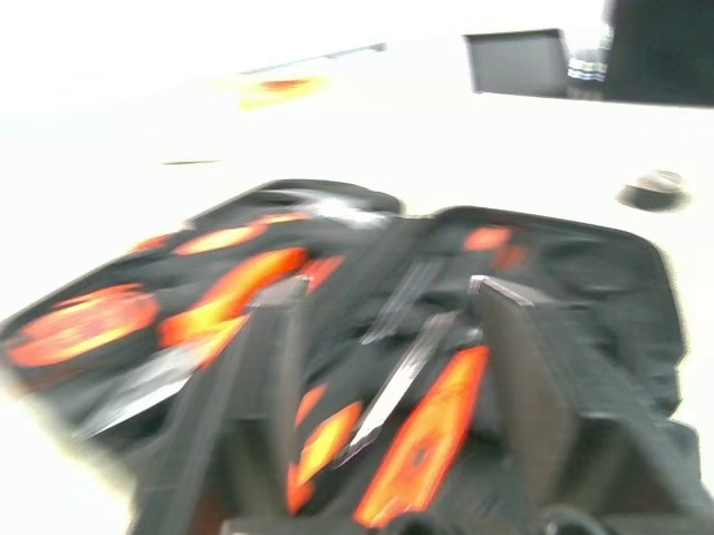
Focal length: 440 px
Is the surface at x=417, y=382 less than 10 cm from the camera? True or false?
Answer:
false
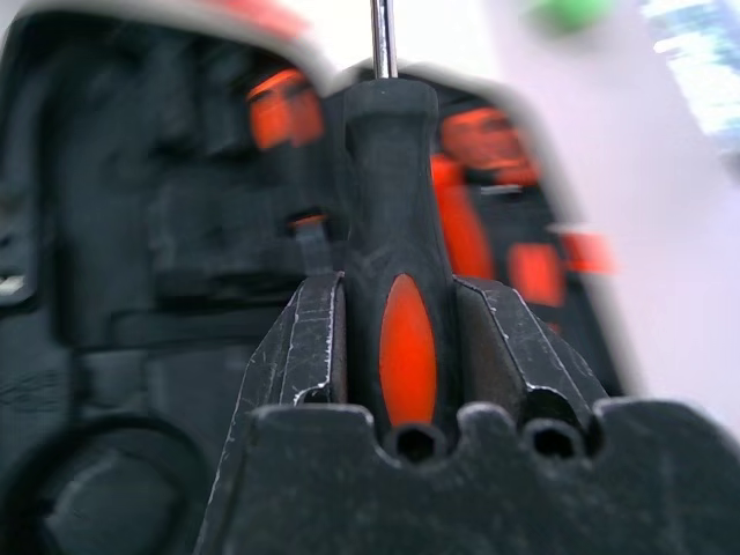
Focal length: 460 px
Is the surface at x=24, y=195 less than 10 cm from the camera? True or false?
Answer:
false
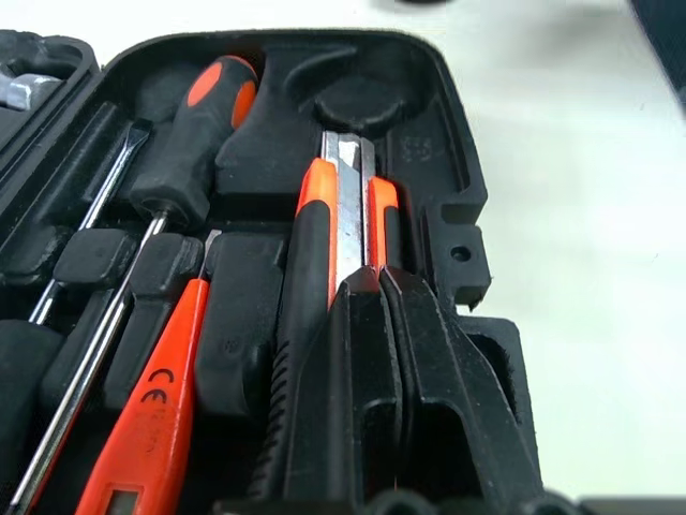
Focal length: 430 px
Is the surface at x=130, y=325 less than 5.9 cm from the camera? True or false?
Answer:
false
